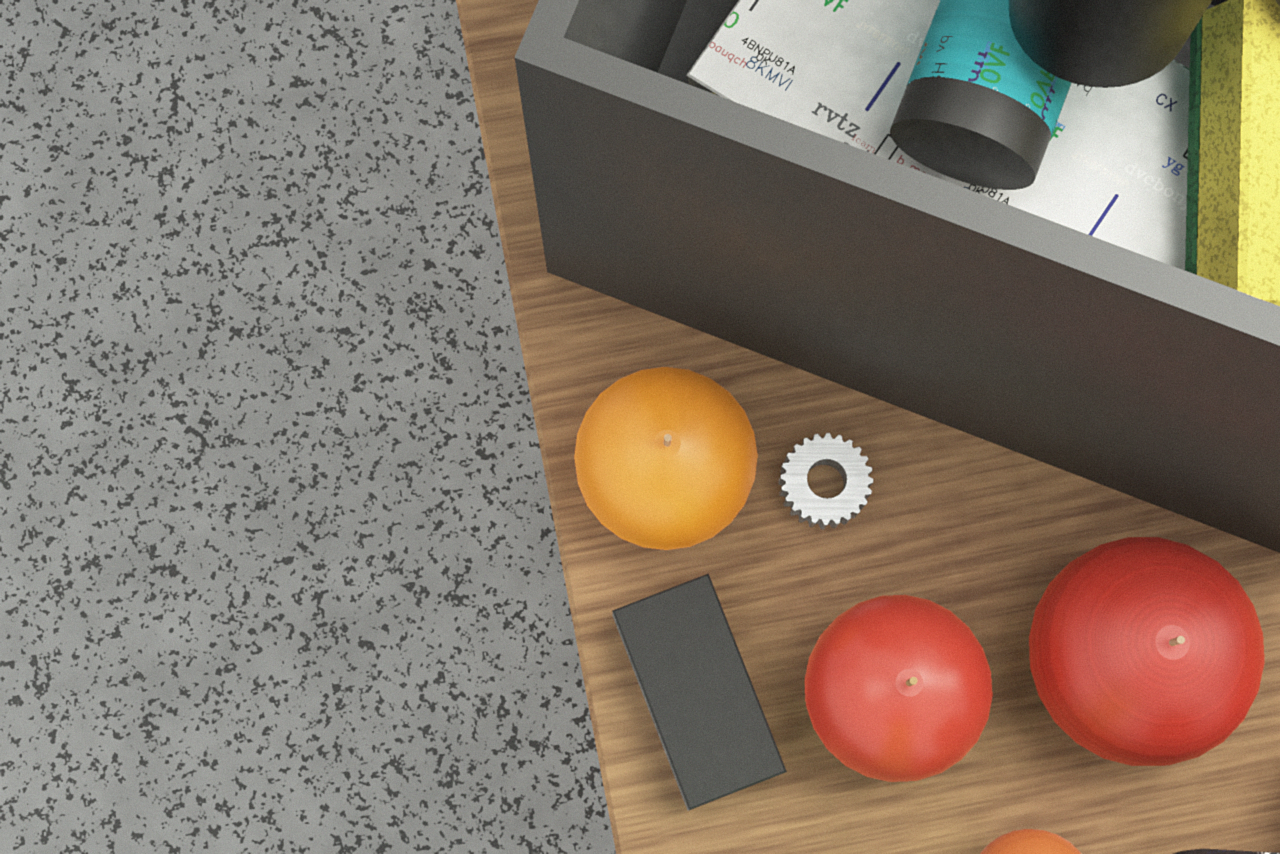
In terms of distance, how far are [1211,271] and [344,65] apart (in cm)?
117.5

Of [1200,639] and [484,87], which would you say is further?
[484,87]

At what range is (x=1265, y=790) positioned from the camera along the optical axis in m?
0.727

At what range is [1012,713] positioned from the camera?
73.2 centimetres

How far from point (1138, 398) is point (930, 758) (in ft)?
0.469

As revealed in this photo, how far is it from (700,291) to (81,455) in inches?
41.69

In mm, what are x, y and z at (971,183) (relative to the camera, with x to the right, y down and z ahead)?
(111, -82, 684)

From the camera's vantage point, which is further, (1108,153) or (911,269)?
(1108,153)

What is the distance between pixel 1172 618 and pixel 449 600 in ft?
3.340

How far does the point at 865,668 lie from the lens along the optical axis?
67.9cm

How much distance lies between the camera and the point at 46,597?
5.339ft

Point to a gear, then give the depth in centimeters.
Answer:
[833,458], 73.6 centimeters

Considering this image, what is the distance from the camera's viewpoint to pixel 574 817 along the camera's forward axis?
1597 millimetres

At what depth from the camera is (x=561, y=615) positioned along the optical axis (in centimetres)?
162.7

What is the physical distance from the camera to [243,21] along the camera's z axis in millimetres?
1718

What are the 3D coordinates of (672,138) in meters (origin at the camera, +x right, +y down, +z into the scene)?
(0.009, -0.079, 0.559)

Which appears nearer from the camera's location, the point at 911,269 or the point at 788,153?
the point at 788,153

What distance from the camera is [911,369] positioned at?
0.695 meters
